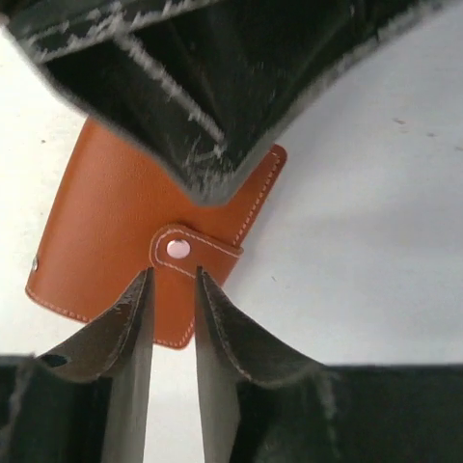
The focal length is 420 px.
The approach depth from the fingertips to the reddish-brown stitched leather card holder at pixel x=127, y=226 is about 2.7 centimeters.
The left/right displacement of the reddish-brown stitched leather card holder relative to the tool tip is 1.9 centimeters left.
